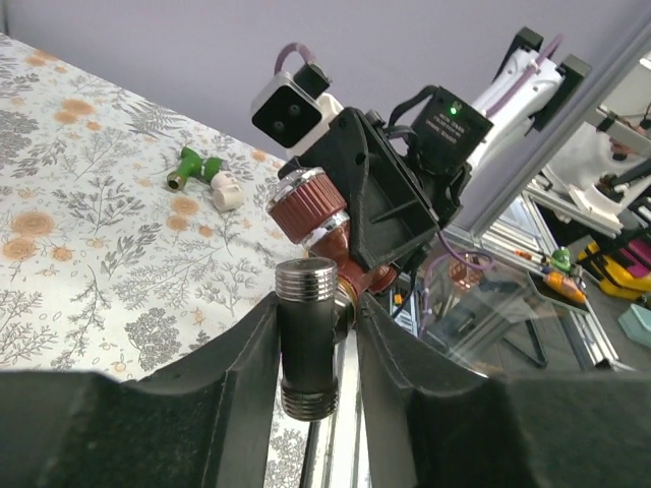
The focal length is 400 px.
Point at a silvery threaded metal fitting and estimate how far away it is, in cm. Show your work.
Position in the image: (306, 282)
Endpoints: (306, 258), (306, 421)
Size in pixels = 421 - 258 = 163 px
Physical size ≈ 5.3 cm
Distance = focal length × physical size / size in pixels = 400 × 5.3 / 163 = 13.0 cm
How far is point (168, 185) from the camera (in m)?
0.586
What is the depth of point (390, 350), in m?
0.090
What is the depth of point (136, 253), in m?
0.476
